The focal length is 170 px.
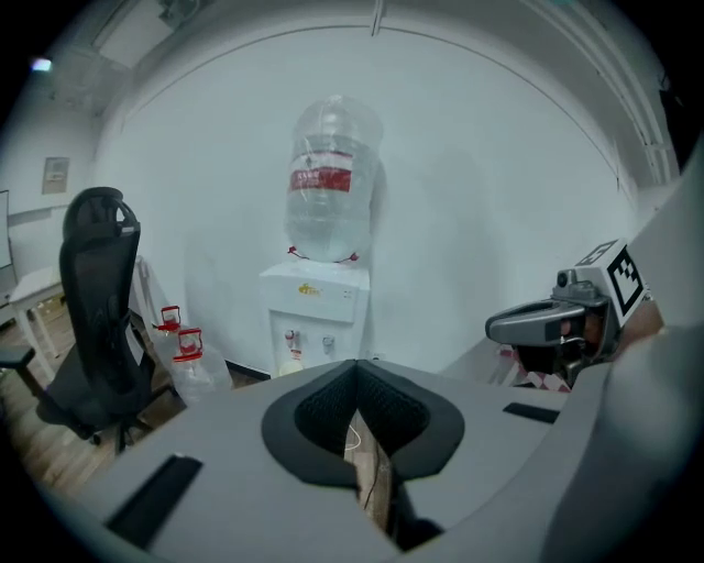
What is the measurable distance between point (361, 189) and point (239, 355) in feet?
3.613

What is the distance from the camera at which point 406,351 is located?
769 millimetres

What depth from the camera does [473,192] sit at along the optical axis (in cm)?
54.6

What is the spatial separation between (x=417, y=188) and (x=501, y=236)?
1.456 feet

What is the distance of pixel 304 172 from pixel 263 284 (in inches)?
12.02

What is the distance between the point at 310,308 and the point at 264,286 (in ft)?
0.446

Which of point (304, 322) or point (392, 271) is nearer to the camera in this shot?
point (304, 322)

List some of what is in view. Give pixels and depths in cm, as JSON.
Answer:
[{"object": "dispenser", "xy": [315, 320], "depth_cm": 43.5}, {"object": "cup", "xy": [292, 366], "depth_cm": 50.7}]

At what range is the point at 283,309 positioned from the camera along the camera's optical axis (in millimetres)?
420

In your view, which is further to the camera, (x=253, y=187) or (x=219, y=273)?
(x=219, y=273)

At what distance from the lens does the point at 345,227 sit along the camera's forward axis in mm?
429

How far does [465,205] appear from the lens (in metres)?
0.564

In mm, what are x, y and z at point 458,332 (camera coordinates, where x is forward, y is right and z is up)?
(729, 521, -256)

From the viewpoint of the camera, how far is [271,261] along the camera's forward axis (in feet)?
2.204

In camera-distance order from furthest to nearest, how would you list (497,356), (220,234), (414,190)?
(497,356) → (220,234) → (414,190)

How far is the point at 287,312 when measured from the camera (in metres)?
0.421

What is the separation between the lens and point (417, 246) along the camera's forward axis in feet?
2.059

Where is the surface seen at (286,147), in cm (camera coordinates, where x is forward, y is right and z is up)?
(53.6, -27.0, 54.0)
